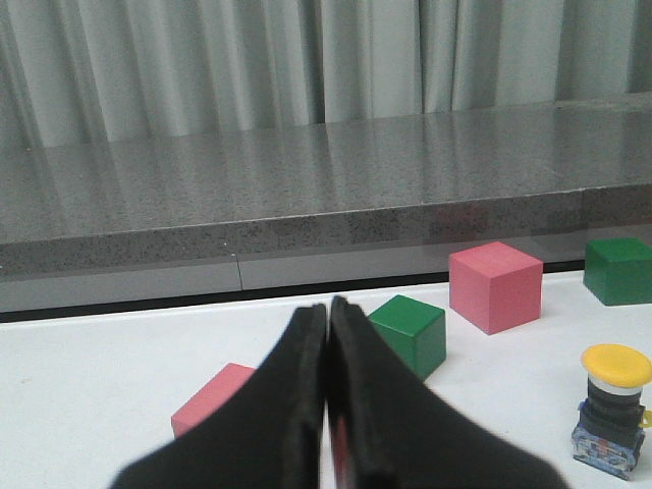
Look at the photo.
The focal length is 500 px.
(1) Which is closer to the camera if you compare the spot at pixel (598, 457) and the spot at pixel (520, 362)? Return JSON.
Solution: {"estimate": "spot at pixel (598, 457)"}
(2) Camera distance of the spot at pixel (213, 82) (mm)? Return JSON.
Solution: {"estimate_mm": 1053}
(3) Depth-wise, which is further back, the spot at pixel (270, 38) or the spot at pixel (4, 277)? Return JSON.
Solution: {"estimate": "spot at pixel (270, 38)"}
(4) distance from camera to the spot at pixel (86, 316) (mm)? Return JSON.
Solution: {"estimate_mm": 541}
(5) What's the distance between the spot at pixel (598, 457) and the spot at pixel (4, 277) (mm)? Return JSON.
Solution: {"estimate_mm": 554}
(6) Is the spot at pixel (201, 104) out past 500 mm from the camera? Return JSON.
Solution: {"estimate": true}
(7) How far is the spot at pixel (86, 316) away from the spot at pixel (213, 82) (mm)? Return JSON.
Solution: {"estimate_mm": 647}
